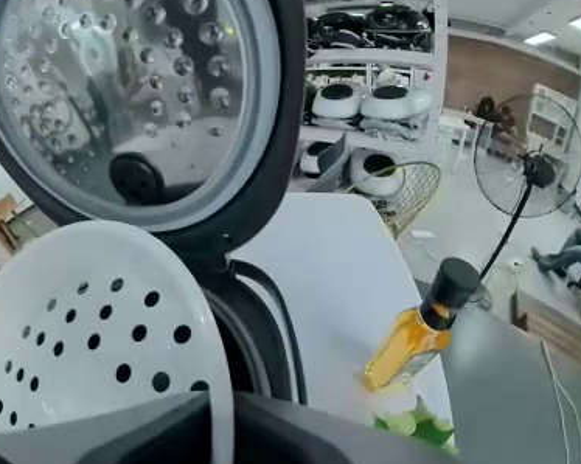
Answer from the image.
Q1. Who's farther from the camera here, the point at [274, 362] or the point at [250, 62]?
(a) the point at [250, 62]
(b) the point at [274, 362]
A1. (b) the point at [274, 362]

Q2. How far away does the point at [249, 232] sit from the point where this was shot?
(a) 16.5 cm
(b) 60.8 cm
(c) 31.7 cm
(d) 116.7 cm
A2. (a) 16.5 cm

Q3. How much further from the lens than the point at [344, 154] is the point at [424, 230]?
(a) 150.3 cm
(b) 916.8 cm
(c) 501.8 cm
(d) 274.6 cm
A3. (a) 150.3 cm

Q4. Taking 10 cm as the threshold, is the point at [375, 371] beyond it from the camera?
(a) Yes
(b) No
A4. (a) Yes

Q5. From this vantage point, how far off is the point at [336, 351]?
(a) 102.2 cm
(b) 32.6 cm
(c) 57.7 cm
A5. (b) 32.6 cm

